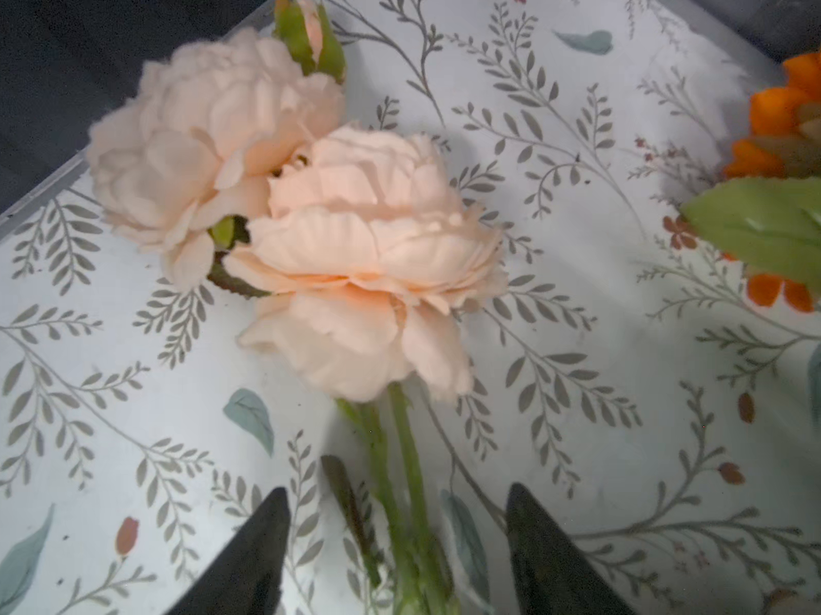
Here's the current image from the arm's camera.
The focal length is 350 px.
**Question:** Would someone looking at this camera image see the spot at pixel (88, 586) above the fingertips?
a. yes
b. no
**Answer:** b. no

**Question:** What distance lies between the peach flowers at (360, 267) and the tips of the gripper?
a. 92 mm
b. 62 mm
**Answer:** b. 62 mm

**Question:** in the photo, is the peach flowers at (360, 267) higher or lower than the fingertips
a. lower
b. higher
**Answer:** b. higher

